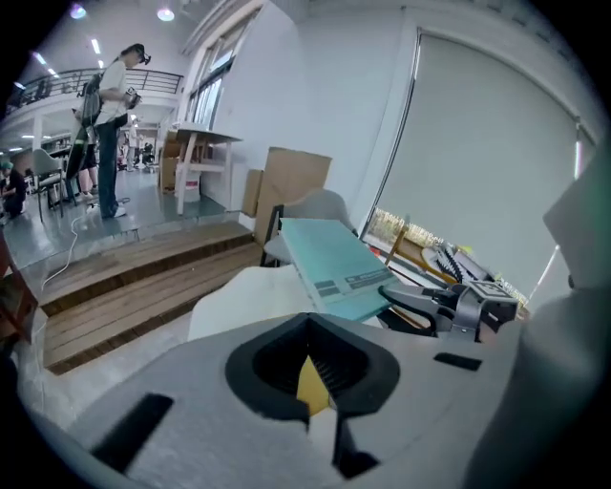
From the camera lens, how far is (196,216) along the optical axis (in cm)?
116.3

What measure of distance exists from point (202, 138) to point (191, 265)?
139.7 centimetres

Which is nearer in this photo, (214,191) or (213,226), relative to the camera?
(213,226)

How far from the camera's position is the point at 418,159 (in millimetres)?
804

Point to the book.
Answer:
[333,266]

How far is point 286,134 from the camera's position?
108.5 centimetres

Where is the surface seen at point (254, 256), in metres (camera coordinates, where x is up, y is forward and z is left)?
(-0.105, 1.245, 0.462)

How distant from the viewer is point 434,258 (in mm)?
584

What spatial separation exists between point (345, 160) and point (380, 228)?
2.081 feet

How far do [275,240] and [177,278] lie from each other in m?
0.735

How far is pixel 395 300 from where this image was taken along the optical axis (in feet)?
0.574

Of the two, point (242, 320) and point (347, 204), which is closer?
point (242, 320)

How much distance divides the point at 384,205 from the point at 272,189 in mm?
981

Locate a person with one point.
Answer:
(111, 124)

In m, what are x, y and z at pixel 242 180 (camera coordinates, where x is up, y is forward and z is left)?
(0.698, 1.399, 0.688)

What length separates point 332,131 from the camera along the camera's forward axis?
2.914ft

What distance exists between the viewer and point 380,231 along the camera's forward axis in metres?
1.167

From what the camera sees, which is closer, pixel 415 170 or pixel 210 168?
pixel 415 170

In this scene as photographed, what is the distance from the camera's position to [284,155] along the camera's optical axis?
1.118 meters
